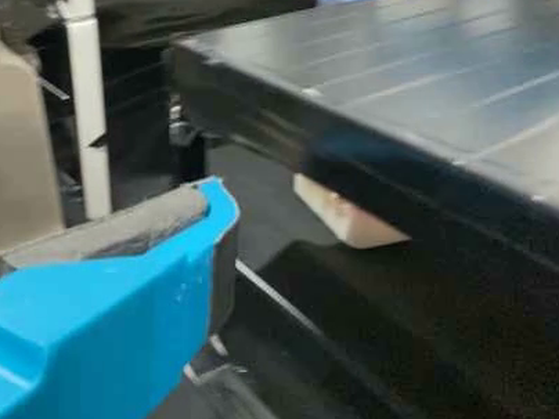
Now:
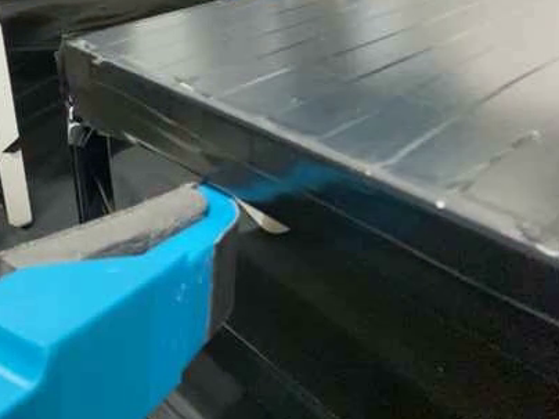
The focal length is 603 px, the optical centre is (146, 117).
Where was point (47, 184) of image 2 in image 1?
[124, 181]
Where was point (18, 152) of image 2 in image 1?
[103, 148]
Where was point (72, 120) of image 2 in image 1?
[176, 120]
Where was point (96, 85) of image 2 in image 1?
[206, 85]
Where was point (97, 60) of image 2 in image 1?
[209, 60]
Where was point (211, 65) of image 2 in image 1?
[329, 71]
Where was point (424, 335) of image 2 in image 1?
[524, 368]
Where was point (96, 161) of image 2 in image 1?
[191, 161]
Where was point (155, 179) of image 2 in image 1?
[232, 183]
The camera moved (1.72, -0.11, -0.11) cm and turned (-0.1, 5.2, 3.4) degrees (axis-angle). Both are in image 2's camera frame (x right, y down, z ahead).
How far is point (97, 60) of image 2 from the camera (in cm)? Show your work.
In image 1: (209, 60)
Lens distortion: small
With the camera's turn undone = (209, 60) rotated by (0.1, -5.2, -3.4) degrees = (151, 57)
Parallax in x = 151 - 97 = 54 px
Pixels from centre = 151 - 146 = 5 px
Depth = (focal length * move right - pixels from centre * move ahead) / parallax = (603 * 1.72 - 5 * (-0.11)) / 54 = (1037.16 - (-0.55)) / 54 = 1037.71 / 54 = 19.2 cm
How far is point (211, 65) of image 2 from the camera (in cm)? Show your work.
In image 1: (329, 71)
Lens distortion: small
With the camera's turn undone = (329, 71) rotated by (0.1, -5.2, -3.4) degrees = (268, 62)
Parallax in x = 268 - 211 = 57 px
Pixels from centre = 268 - 146 = 122 px
Depth = (focal length * move right - pixels from centre * move ahead) / parallax = (603 * 1.72 - 122 * (-0.11)) / 57 = (1037.16 - (-13.42)) / 57 = 1050.58 / 57 = 18.4 cm
